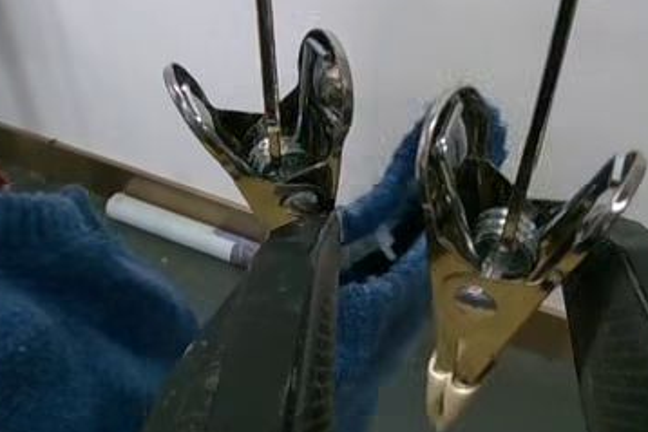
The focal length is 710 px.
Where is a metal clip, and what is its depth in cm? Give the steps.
Location: (505, 246)
Edges: (427, 118), (589, 248)
Size in the image = √((589 - 427)² + (248 - 118)²) = 208 px
Actual size ≈ 2.9 cm
Depth = focal length × actual size / size in the image = 710 × 2.9 / 208 = 9.9 cm
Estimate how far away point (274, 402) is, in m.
0.06
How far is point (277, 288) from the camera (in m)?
0.08
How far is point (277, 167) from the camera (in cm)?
11.8
